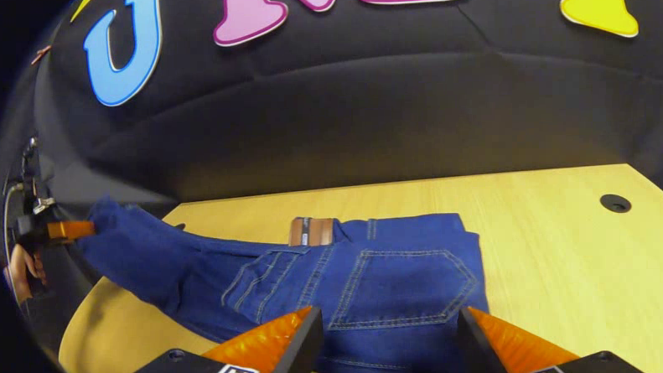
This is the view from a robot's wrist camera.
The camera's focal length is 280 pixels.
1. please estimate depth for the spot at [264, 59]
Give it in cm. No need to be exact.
Approx. 34 cm
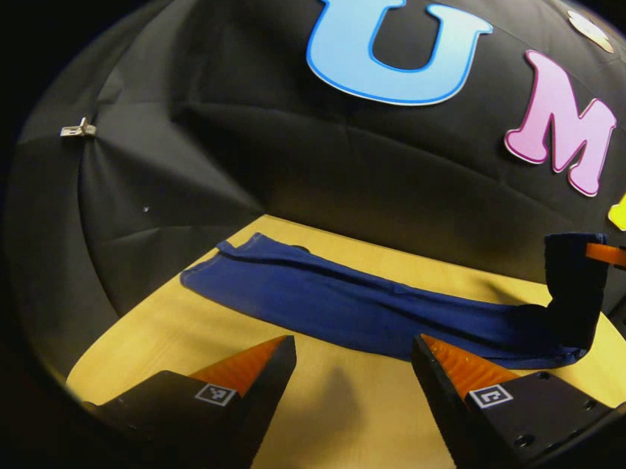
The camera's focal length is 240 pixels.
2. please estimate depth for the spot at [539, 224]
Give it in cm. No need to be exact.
Approx. 38 cm
